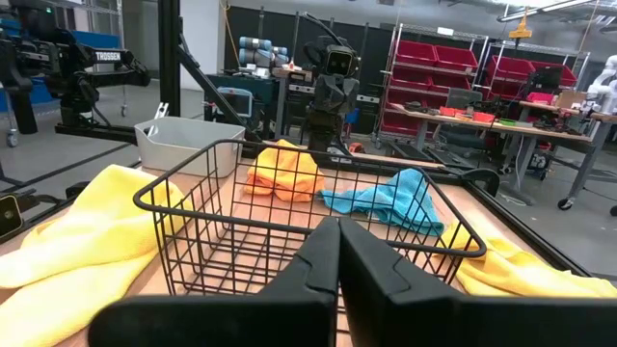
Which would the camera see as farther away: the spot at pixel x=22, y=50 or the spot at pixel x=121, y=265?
the spot at pixel x=22, y=50
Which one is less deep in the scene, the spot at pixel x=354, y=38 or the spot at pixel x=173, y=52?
the spot at pixel x=173, y=52
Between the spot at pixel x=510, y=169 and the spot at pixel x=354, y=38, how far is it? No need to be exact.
2.5 m
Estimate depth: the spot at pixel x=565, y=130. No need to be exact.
3.0 m
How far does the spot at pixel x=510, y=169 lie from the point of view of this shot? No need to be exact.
3.7 m
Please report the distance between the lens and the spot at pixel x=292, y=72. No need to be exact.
2.6 m
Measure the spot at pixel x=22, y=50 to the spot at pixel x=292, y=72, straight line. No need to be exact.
2.1 m
